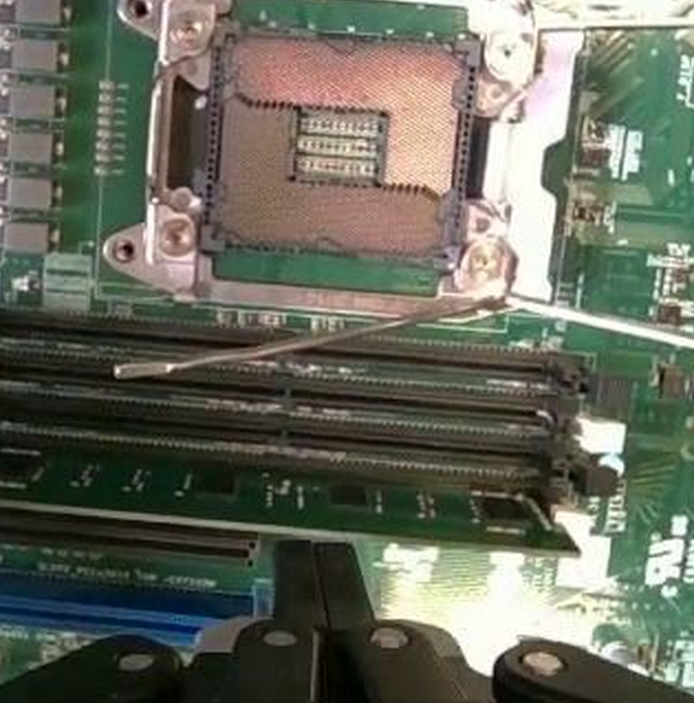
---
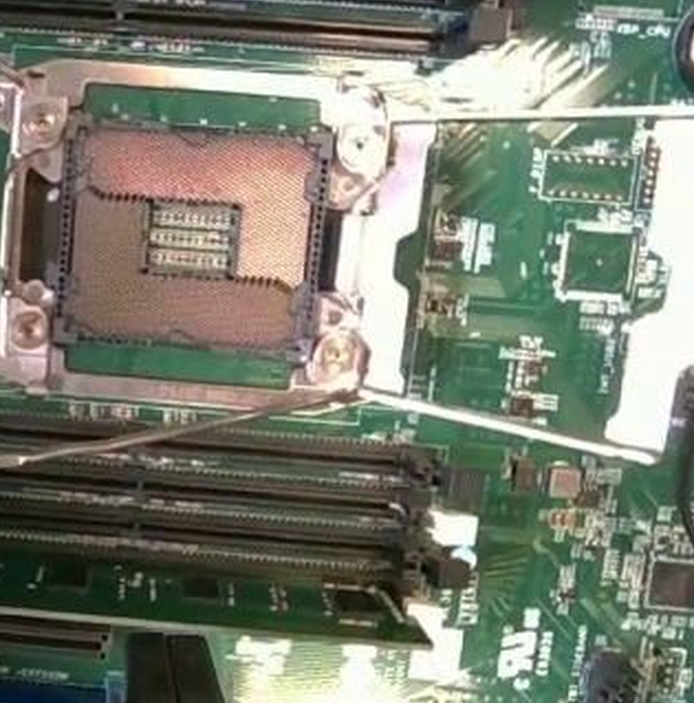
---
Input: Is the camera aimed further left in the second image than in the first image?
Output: no
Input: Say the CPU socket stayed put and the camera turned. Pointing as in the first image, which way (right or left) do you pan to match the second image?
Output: right
